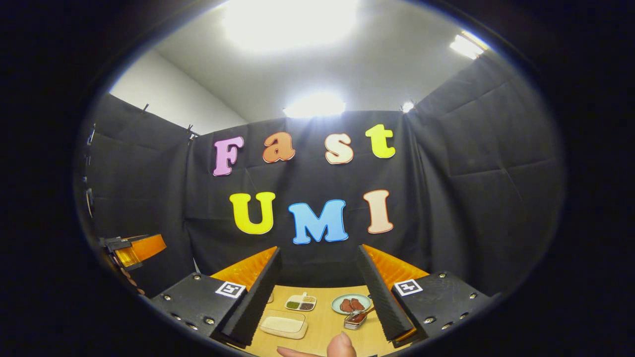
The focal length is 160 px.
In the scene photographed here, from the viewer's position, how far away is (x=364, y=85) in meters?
2.206

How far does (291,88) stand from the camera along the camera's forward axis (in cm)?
226.8

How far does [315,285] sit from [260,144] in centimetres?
117.5

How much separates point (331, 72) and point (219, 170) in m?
2.245

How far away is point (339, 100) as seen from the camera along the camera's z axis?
2.705 metres

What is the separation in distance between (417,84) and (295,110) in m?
2.463

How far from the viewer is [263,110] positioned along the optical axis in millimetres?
2827

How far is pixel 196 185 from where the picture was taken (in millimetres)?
982

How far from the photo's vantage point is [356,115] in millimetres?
1070

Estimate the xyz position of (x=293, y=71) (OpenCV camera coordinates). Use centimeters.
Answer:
(-37.7, -190.5, 184.3)

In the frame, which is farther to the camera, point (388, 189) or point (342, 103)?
point (342, 103)

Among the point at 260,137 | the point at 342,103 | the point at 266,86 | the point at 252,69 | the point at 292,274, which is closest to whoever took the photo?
the point at 292,274

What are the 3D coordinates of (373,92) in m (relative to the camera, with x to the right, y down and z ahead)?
(1.000, -1.858, 2.372)

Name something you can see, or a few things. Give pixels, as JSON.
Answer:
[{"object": "divided dish", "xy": [300, 302]}, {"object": "rice container", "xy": [284, 325]}, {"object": "spoon", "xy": [355, 320]}]

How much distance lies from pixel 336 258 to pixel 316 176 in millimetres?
599

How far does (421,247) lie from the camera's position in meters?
0.787

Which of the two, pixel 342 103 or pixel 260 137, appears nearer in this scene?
pixel 260 137

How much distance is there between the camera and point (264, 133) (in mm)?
1071
